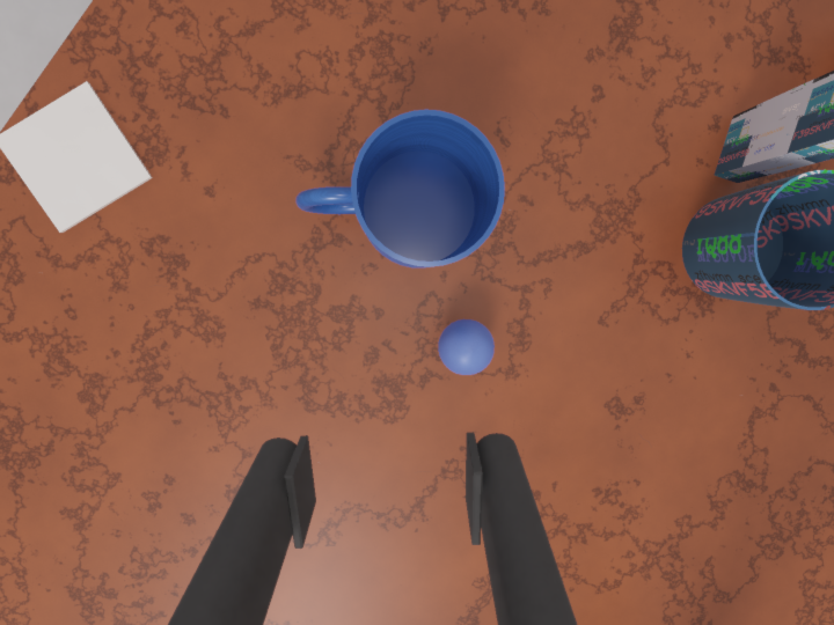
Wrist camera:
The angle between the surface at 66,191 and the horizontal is 0°.
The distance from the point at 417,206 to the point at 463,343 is 10.5 centimetres.
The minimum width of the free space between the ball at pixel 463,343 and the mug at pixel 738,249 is 16.0 centimetres.
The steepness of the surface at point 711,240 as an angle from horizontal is 87°.
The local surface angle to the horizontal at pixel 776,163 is 89°.
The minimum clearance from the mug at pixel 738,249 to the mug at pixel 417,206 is 15.7 centimetres.
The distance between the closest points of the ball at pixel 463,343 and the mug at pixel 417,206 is 4.1 centimetres.
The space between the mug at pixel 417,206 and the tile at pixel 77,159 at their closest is 11.6 centimetres.
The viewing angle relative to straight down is 6°.
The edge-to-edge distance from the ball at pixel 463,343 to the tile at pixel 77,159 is 23.1 centimetres.
